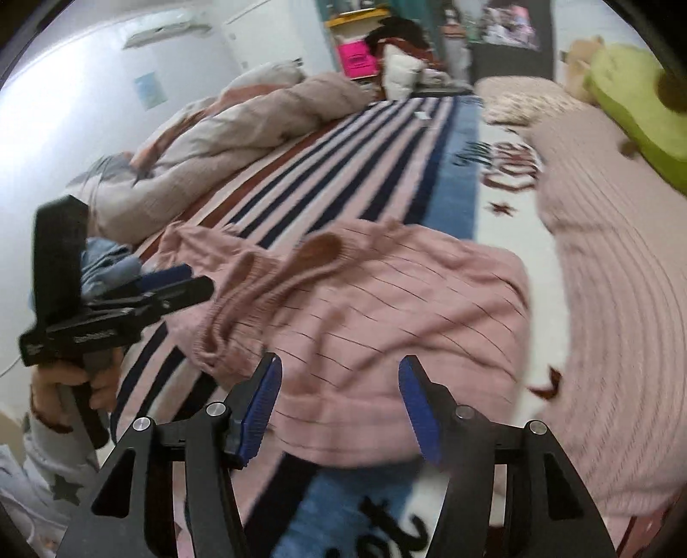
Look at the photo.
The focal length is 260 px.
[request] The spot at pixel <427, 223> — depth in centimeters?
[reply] 31 centimeters.
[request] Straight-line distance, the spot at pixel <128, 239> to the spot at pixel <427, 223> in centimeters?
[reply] 74 centimeters.
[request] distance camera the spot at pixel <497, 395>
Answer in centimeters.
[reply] 12 centimeters.
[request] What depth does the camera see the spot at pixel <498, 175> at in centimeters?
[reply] 34 centimeters.
